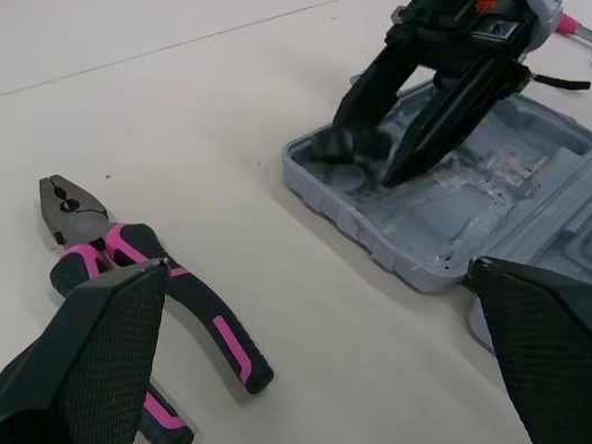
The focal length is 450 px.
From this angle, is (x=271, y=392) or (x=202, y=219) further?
(x=202, y=219)

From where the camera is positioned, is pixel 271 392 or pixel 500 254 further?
pixel 500 254

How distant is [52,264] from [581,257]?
265 millimetres

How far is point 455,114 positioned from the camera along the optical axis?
22.3 centimetres

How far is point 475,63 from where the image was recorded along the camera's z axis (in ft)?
0.73

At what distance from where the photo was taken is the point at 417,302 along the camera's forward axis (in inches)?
8.44

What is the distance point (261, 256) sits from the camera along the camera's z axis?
22.4 centimetres

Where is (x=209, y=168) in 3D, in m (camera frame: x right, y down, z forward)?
(-0.052, -0.032, 0.268)

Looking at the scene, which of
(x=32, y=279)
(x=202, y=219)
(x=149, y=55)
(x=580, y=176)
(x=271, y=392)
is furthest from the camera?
(x=149, y=55)

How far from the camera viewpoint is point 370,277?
222 millimetres

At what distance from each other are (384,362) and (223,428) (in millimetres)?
72

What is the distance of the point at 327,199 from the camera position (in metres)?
0.24

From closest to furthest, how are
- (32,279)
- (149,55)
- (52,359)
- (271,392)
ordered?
(52,359) < (271,392) < (32,279) < (149,55)

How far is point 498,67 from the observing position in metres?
0.22

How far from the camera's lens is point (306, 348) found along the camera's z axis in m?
0.19

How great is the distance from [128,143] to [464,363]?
0.23 meters

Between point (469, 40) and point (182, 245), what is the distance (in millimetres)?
175

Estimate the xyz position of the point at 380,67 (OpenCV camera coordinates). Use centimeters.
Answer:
(4.7, -8.7, 25.6)

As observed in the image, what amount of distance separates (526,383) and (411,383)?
0.11 m

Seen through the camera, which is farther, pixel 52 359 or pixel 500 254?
pixel 500 254

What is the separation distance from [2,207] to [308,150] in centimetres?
16.6

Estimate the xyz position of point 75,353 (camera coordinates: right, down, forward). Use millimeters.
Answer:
(-31, 19, 61)

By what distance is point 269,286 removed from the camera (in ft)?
0.69
